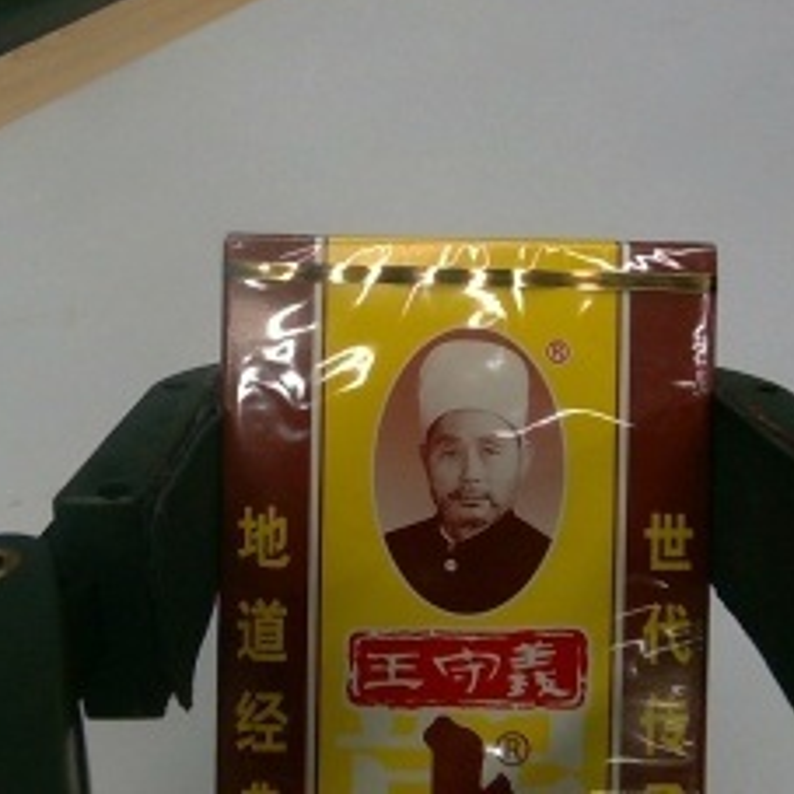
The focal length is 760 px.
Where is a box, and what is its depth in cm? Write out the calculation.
Location: (470, 379)
Edges: (224, 512), (703, 521)
Span in pixels = √((703 - 224)² + (521 - 512)²) = 479 px
True span ≈ 5.8 cm
Depth = focal length × true span / span in pixels = 760 × 5.8 / 479 = 9.2 cm
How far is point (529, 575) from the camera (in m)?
0.091
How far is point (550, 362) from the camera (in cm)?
9.2
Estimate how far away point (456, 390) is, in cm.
9.2
